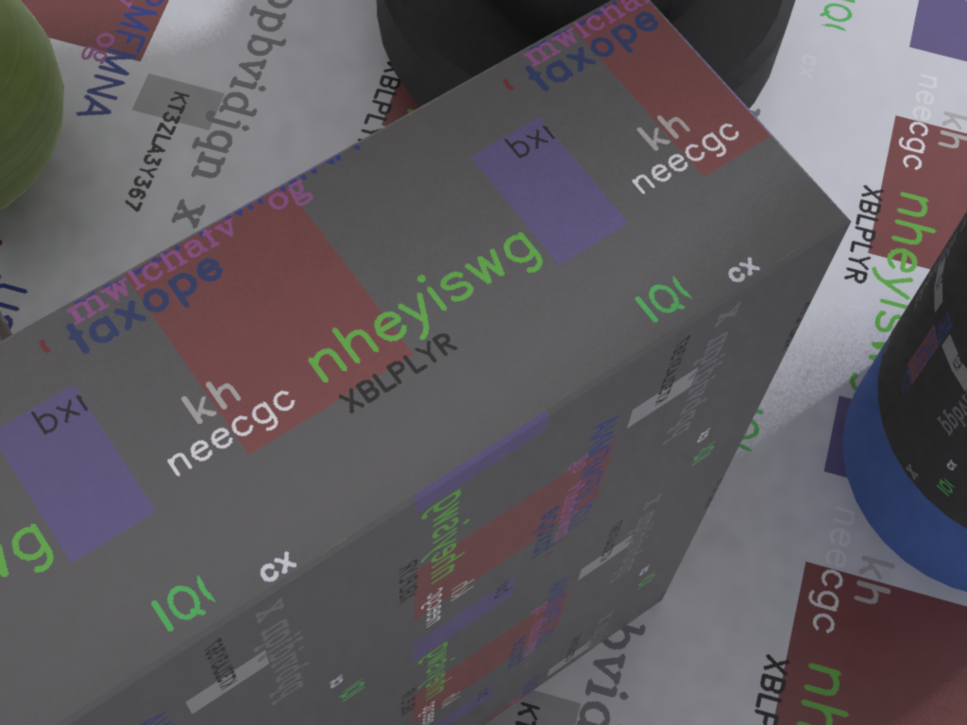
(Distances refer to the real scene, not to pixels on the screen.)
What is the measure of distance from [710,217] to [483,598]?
0.098m

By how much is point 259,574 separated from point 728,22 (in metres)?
0.328

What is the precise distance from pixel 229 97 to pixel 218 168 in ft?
0.092

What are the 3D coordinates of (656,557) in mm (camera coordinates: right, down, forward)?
(44, 49, 398)

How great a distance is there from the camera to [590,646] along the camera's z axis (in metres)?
0.444

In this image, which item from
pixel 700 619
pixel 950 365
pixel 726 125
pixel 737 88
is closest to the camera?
pixel 726 125

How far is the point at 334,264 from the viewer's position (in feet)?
0.832

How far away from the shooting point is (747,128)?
26.8cm

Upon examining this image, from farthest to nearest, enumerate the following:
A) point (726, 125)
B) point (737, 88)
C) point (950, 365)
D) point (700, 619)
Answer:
point (737, 88)
point (700, 619)
point (950, 365)
point (726, 125)

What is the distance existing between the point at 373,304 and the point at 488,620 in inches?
4.26

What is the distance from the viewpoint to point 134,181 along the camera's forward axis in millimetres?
511

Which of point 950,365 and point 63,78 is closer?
point 950,365

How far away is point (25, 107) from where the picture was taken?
459mm

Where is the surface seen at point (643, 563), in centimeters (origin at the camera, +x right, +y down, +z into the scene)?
(4.0, 5.0, 39.3)

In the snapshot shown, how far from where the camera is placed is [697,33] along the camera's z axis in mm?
503

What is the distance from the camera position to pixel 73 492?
0.771 ft

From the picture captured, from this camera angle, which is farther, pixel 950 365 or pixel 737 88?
pixel 737 88

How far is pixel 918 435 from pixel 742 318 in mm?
169

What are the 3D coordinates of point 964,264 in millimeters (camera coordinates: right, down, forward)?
(115, -23, 376)

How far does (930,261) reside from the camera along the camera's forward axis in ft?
1.676

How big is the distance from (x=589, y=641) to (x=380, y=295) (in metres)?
0.211

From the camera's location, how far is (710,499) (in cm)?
38.1
